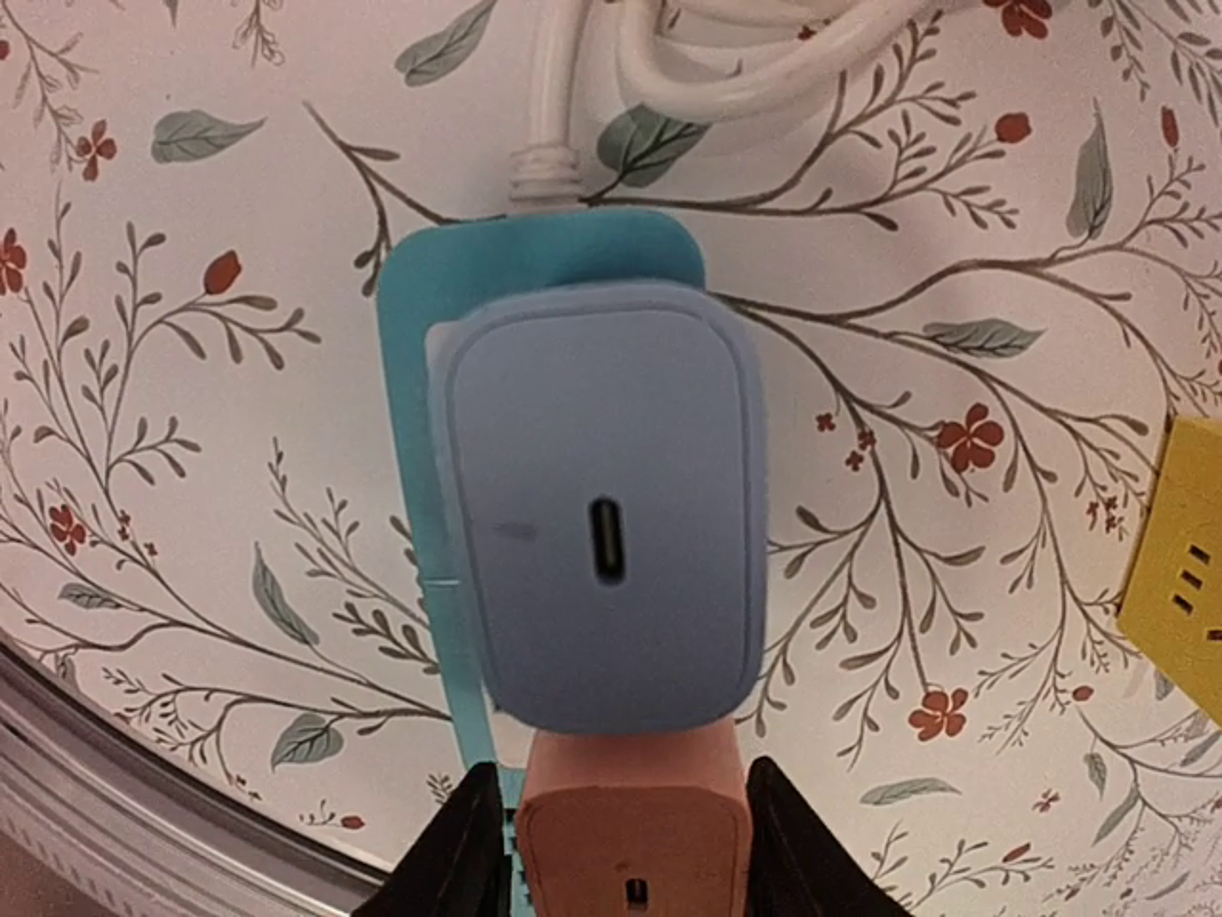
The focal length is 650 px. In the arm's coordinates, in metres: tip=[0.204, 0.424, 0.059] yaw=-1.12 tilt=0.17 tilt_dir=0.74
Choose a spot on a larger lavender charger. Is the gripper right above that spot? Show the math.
Larger lavender charger: at (596, 537)
Spot straight below the gripper: (622, 791)
Error right in the picture ≈ 0.000 m
Error up in the picture ≈ 0.055 m
Picture right, in the arm's axes = (cos(yaw), sin(yaw)) = (cos(-1.12), sin(-1.12)) = (0.436, -0.900)
Picture up, in the arm's axes = (-sin(yaw), cos(yaw)) = (0.900, 0.436)
Move = error right × picture right + error up × picture up = 0.000 × (0.436, -0.900) + 0.055 × (0.900, 0.436) = (0.050, 0.024) m
Goal = tip + move = (0.204, 0.424) + (0.050, 0.024) = (0.254, 0.448) m
Distance to move = √(0.050² + 0.024²) = 0.055 m
Lined up (within 0.02 m)? 0.055 ≥ 0.02, so no
